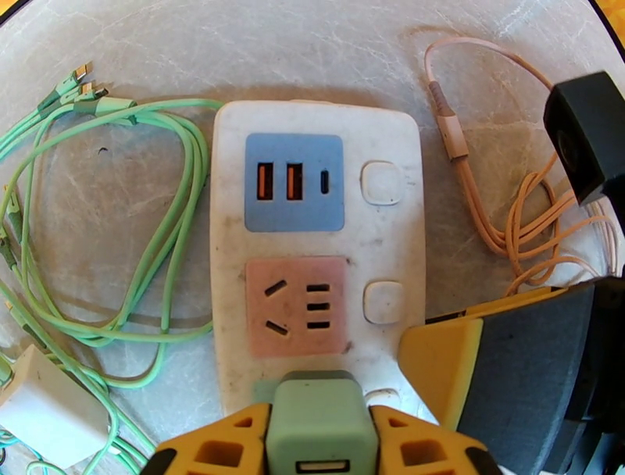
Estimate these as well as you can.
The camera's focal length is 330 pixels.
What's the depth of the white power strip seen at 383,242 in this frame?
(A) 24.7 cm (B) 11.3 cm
(B) 11.3 cm
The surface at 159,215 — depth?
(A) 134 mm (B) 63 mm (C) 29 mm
(A) 134 mm
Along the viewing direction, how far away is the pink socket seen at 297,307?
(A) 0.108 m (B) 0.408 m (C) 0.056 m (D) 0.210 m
(A) 0.108 m
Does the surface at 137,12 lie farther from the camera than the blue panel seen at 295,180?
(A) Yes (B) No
(A) Yes
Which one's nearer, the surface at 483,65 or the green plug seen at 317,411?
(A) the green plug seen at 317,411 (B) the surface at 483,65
(A) the green plug seen at 317,411
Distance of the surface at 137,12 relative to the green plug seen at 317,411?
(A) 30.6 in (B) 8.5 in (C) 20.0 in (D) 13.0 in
(B) 8.5 in
